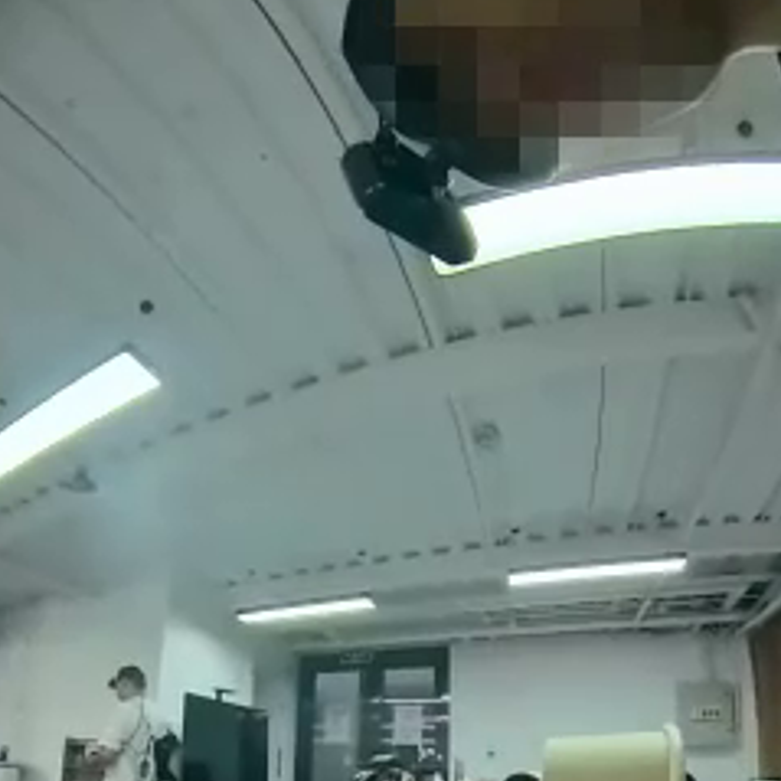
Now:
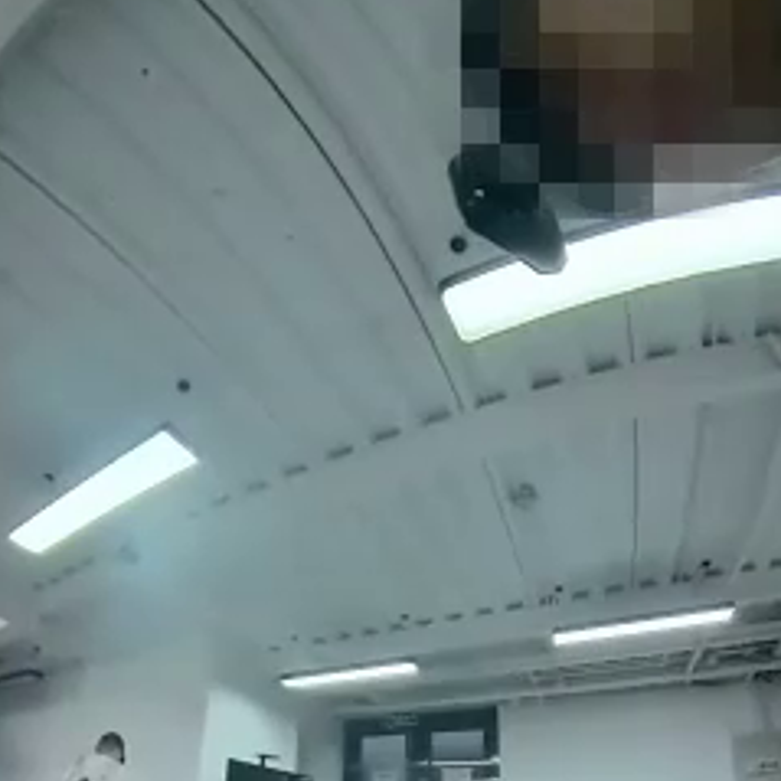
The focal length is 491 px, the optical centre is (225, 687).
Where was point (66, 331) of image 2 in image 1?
[25, 248]
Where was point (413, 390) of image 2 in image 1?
[382, 323]
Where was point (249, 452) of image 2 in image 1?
[212, 378]
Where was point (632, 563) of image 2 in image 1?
[589, 509]
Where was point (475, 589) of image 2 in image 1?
[433, 528]
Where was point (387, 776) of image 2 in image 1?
[340, 711]
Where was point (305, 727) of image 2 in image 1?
[261, 661]
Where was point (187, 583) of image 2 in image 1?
[144, 515]
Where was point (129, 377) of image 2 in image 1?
[89, 297]
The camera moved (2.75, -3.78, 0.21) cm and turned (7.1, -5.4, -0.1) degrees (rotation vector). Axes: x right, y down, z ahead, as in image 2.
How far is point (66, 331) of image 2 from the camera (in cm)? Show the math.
Same point in image 1: (25, 248)
Lens distortion: too large to triangulate
Estimated depth ≈ 160.6 cm
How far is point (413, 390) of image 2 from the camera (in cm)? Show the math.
Same point in image 1: (382, 323)
Lens distortion: too large to triangulate
Estimated depth ≈ 174.0 cm
